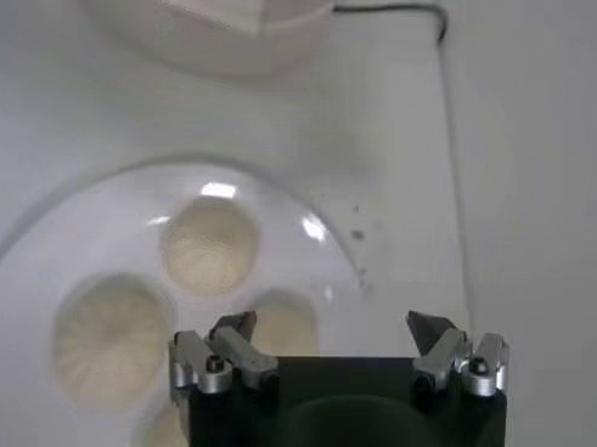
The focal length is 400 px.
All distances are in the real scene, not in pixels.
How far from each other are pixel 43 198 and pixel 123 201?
6.1 cm

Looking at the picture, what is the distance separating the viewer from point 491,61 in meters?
0.491

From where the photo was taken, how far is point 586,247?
0.401 m

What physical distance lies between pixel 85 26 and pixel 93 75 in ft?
0.158

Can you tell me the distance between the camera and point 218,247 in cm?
35.8

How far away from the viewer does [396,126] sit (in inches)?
17.98

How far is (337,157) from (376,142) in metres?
0.054

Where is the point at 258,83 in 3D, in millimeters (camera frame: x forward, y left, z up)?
(408, 40, 143)

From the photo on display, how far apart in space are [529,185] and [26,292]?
49.7 centimetres

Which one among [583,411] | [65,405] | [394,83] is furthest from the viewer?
[394,83]

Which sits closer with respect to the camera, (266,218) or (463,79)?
(266,218)

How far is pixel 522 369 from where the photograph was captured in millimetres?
420

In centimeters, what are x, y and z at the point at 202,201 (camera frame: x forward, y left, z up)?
(35.5, 8.4, 2.0)

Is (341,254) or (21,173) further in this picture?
(341,254)

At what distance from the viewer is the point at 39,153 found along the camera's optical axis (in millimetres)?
331

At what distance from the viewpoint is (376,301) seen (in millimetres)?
400

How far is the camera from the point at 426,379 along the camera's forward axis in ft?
0.478
